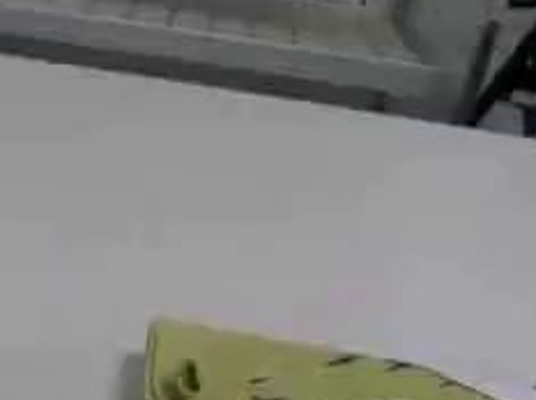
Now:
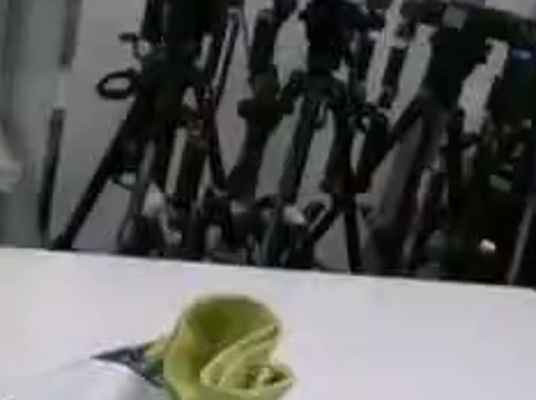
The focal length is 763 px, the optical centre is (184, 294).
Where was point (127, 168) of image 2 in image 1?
[521, 85]
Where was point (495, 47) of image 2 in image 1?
out of view
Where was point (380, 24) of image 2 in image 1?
out of view
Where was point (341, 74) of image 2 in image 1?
out of view
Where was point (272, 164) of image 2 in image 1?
out of view
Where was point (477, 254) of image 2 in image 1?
out of view
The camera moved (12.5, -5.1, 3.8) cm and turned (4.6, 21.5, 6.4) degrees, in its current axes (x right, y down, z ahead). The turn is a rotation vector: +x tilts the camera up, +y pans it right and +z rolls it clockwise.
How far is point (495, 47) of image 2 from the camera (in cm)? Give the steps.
In image 1: out of view, so can't triangulate
Estimated depth ≈ 142.0 cm
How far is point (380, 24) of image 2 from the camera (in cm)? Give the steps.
In image 1: out of view, so can't triangulate
Estimated depth ≈ 138.6 cm
